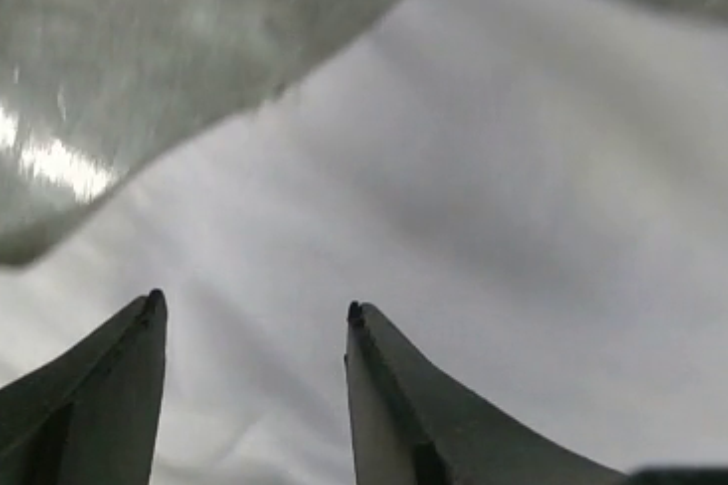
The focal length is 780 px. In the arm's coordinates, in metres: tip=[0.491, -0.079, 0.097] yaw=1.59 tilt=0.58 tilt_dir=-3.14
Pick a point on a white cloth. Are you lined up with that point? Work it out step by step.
White cloth: at (635, 219)
Spot straight below the gripper: (264, 200)
Offset right in the image ~ 0.108 m
Offset up in the image ~ -0.003 m
Image right, in the arm's axes = (cos(yaw), sin(yaw)) = (cos(1.59), sin(1.59)) = (-0.019, 1.000)
Image up, in the arm's axes = (-sin(yaw), cos(yaw)) = (-1.000, -0.019)
Move = offset right * image right + offset up * image up = 0.108 * (-0.019, 1.000) + (-0.003) * (-1.000, -0.019) = (0.001, 0.108) m
Goal = tip + move = (0.491, -0.079) + (0.001, 0.108) = (0.492, 0.029) m
Distance to move = sqrt(0.001**2 + 0.108**2) = 0.108 m
Lined up (within 0.02 m)? 0.108 >= 0.02, so no
